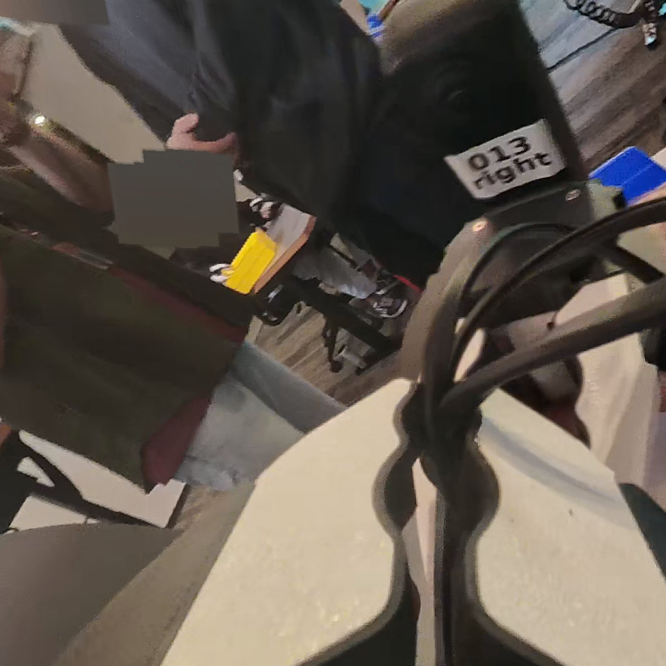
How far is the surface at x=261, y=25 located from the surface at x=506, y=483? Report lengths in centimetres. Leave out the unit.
119.1
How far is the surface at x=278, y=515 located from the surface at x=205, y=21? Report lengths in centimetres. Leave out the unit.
117.7
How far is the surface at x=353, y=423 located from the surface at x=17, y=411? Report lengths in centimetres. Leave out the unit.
105.9
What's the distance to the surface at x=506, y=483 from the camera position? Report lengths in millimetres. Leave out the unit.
87
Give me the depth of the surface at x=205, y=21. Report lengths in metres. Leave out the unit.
1.120
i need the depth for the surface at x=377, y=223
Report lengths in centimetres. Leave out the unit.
125.1
